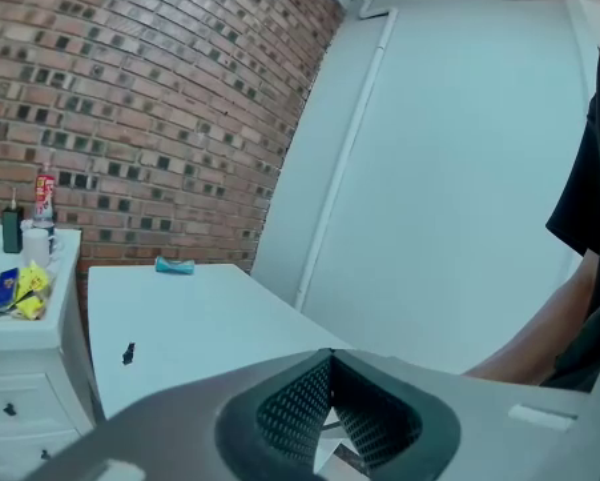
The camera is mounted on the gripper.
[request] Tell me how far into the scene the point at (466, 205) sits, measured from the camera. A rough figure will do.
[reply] about 0.54 m
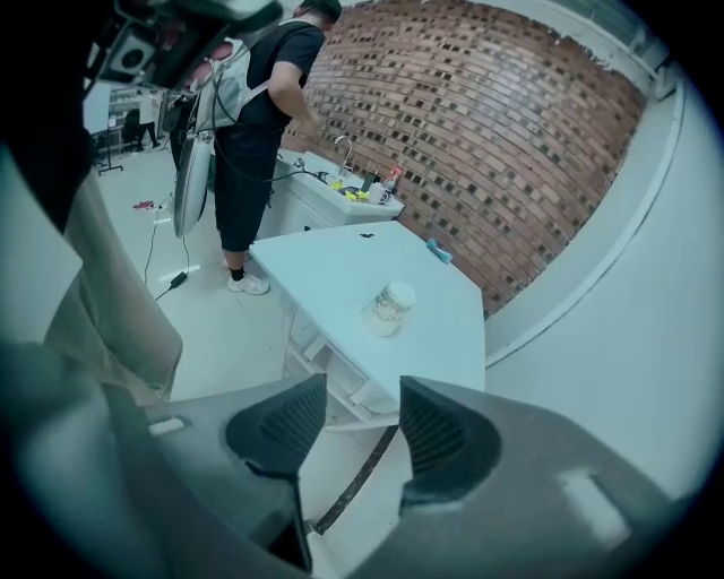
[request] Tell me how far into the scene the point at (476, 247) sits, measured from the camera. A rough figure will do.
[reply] about 0.83 m
